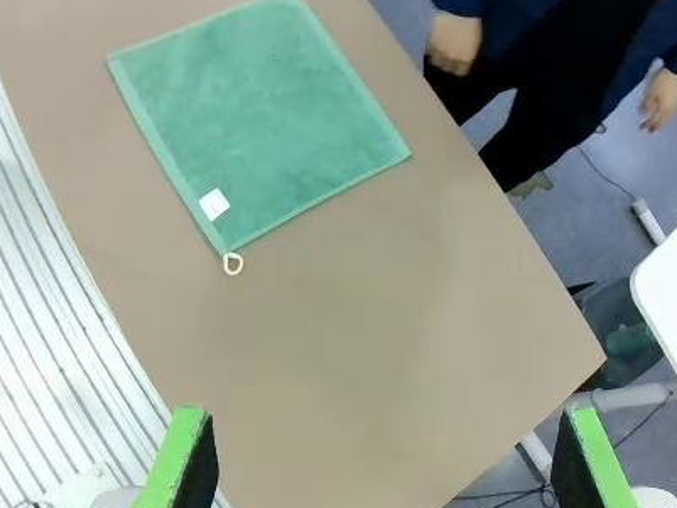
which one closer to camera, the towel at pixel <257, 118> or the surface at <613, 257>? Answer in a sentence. Between the towel at pixel <257, 118> and the surface at <613, 257>, the one that comes first in depth is the towel at pixel <257, 118>.
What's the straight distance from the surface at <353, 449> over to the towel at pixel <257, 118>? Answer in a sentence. Measured point to point, the surface at <353, 449> and the towel at pixel <257, 118> are 0.477 m apart.
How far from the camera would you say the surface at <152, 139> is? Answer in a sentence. The image puts the surface at <152, 139> at a depth of 0.811 m.
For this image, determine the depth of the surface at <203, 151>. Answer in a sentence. The distance between the lens and the surface at <203, 151> is 0.826 m.
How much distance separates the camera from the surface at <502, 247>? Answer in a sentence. The estimated depth of the surface at <502, 247> from the camera is 0.915 m.
